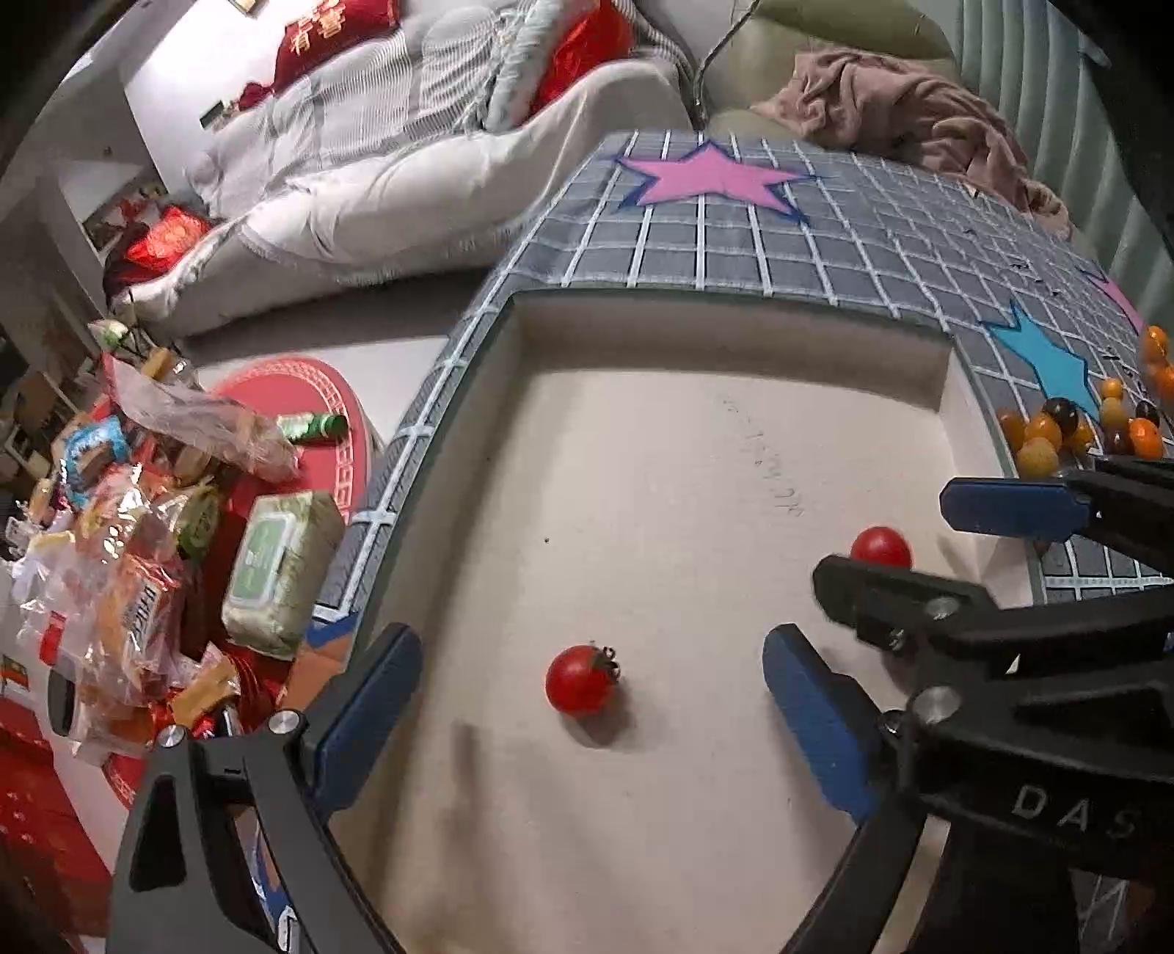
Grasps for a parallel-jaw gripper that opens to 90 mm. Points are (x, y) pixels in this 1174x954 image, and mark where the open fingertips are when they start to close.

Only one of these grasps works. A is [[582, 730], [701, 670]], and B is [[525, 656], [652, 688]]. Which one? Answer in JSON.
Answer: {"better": "B", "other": "slips"}

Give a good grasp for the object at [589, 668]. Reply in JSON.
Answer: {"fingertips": [[530, 735], [633, 633]]}

